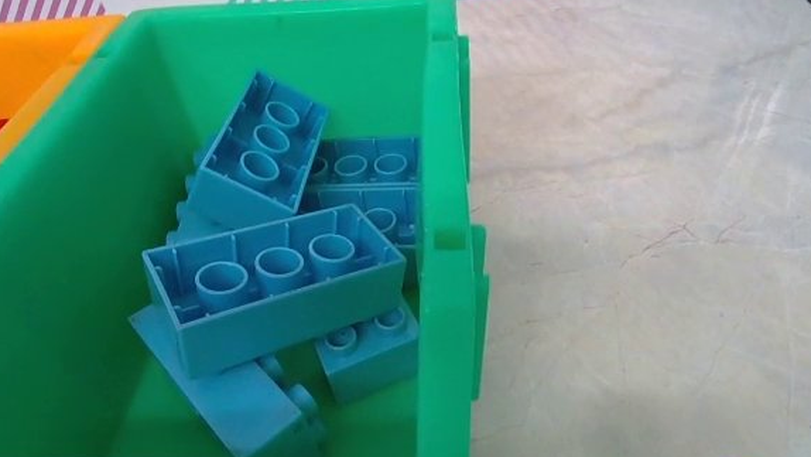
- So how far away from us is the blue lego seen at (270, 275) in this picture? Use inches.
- Around 5.7 in.
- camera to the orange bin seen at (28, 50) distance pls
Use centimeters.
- 20.5 cm or so.
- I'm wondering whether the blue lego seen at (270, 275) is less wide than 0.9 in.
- No.
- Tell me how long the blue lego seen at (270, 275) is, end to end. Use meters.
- Roughly 0.064 m.
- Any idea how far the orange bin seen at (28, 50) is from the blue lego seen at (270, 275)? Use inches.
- That's roughly 5.8 in.
